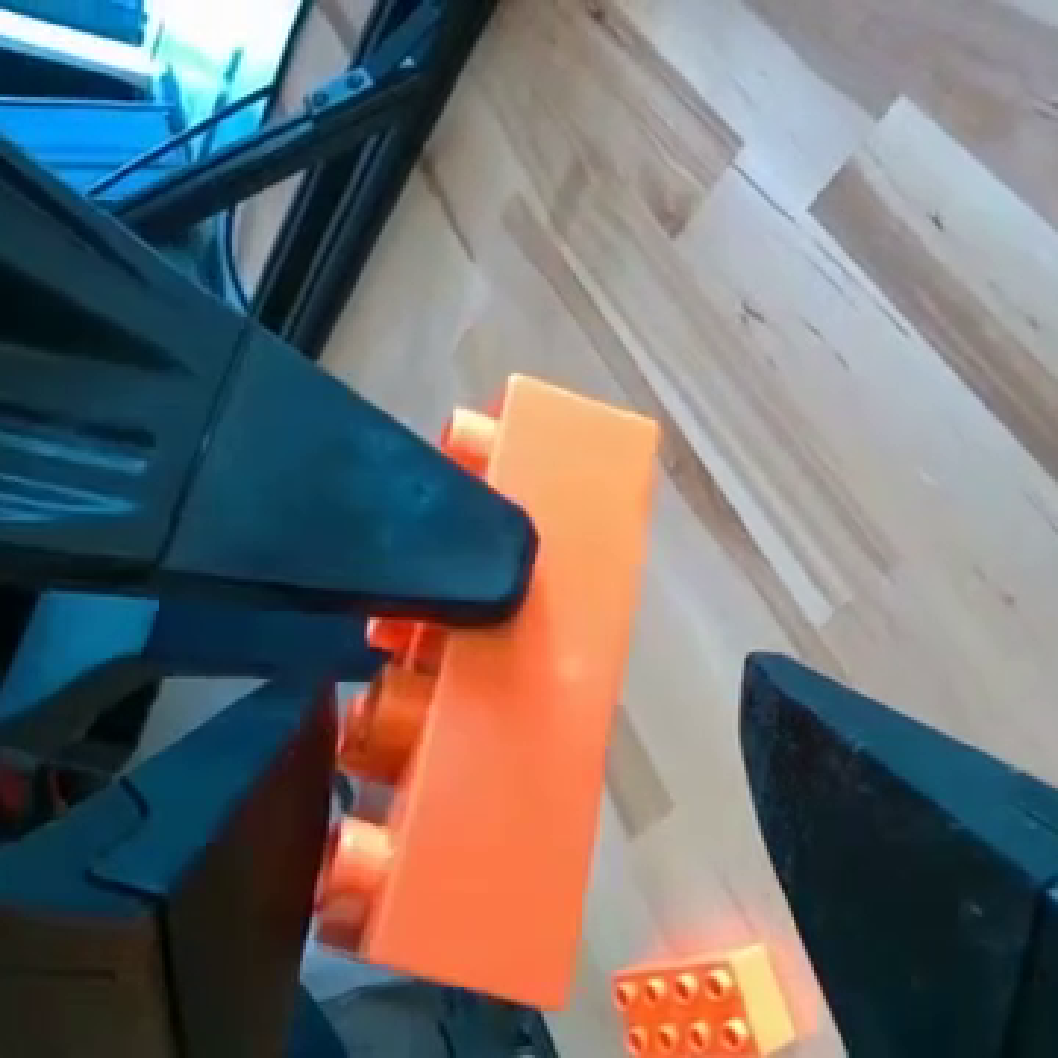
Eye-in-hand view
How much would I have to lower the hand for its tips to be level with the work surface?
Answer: The drop is 21.3 centimeters.
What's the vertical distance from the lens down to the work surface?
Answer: It's 28.6 centimeters up.
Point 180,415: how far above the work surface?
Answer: Its height is 25.0 centimeters.
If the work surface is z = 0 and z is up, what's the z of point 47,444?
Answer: It's 26.2 centimeters up.
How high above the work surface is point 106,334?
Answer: Its height is 25.6 centimeters.
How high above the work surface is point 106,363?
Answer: It's 25.6 centimeters up.
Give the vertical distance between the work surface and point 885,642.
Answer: Its height is 0.0 centimeters.
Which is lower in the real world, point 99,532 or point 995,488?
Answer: It's point 995,488.
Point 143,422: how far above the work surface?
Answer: It's 25.3 centimeters up.
